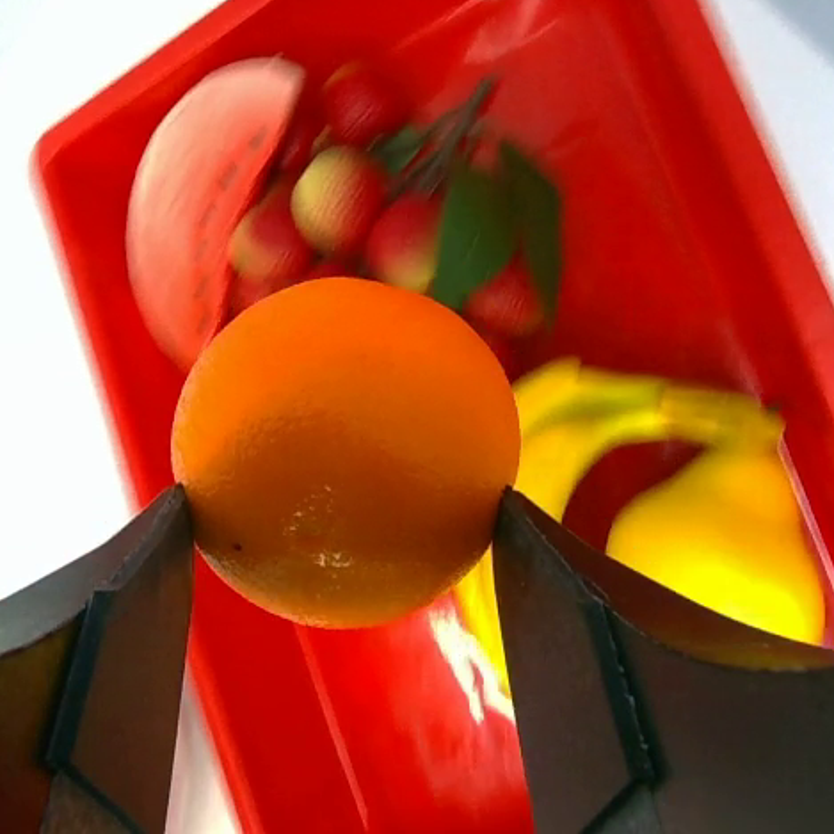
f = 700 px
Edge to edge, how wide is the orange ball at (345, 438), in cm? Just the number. 6.5
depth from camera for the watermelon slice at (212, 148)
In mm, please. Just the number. 319
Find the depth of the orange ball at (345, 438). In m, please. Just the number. 0.126
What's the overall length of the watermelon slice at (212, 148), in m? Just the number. 0.138
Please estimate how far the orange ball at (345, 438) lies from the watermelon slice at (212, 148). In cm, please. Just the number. 24.0
